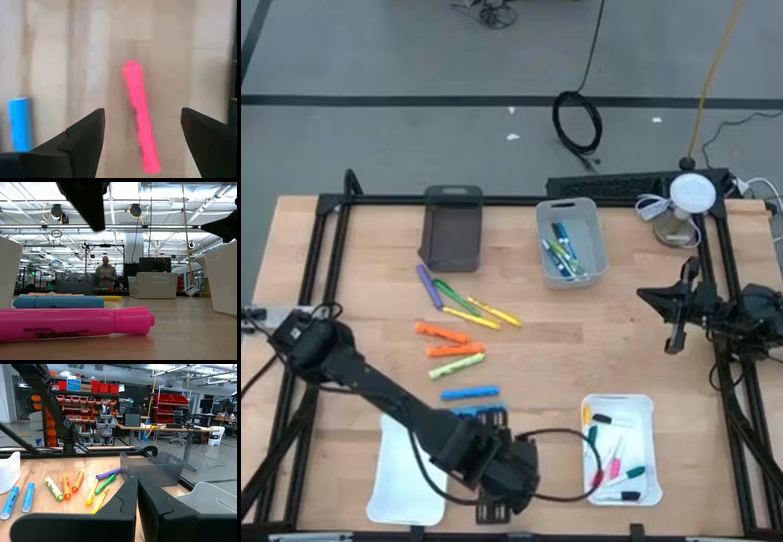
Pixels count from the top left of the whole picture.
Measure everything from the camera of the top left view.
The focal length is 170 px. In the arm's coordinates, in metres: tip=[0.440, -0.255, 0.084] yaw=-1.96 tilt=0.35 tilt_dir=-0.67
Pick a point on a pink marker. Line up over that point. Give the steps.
Pink marker: at (140, 117)
Going straight down, the gripper lands at: (127, 99)
Error right in the image ~ 0.013 m
Error up in the image ~ -0.019 m
Image right, in the arm's axes = (cos(yaw), sin(yaw)) = (cos(-1.96), sin(-1.96)) = (-0.379, -0.925)
Image up, in the arm's axes = (-sin(yaw), cos(yaw)) = (0.925, -0.379)
Move = error right * image right + error up * image up = 0.013 * (-0.379, -0.925) + (-0.019) * (0.925, -0.379) = (-0.023, -0.005) m
Target = tip + move = (0.440, -0.255) + (-0.023, -0.005) = (0.417, -0.260) m
Length of the move = sqrt((-0.023)**2 + (-0.005)**2) = 0.024 m
Lined up before the move (within 0.02 m)? 0.024 >= 0.02, so no
